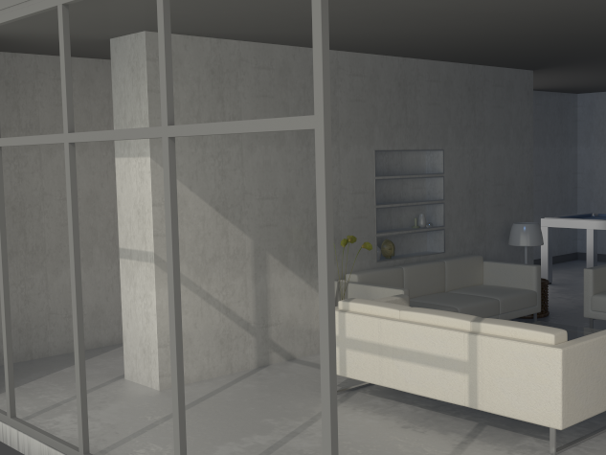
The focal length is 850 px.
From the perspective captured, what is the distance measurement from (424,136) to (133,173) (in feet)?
9.49

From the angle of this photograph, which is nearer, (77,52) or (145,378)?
(145,378)

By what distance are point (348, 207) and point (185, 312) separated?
1.78 metres

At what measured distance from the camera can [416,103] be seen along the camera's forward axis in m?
7.71

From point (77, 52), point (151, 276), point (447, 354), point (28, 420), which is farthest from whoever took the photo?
point (77, 52)

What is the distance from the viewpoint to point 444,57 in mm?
7643

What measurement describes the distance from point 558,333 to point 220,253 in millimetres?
2757

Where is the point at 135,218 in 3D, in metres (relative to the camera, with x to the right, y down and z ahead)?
(-1.19, -0.06, 6.16)

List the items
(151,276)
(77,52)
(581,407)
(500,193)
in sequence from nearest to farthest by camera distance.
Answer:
(581,407) < (151,276) < (77,52) < (500,193)

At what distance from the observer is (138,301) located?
20.4 ft

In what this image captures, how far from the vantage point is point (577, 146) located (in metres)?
12.5

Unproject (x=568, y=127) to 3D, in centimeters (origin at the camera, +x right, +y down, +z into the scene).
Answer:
(392, -147, 1231)

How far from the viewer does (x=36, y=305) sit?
7.20 m

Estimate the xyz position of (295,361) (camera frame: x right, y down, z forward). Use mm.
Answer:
(-58, 1070, 6799)

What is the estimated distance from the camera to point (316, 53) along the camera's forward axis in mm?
3019

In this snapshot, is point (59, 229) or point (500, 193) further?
point (500, 193)

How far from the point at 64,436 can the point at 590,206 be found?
9370 mm

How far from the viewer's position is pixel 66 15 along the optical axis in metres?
4.48

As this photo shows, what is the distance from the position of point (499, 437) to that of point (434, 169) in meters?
3.73

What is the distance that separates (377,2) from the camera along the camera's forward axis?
16.0 ft

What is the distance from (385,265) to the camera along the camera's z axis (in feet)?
24.7

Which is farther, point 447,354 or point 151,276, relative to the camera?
point 151,276

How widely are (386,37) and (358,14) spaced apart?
1.07 meters
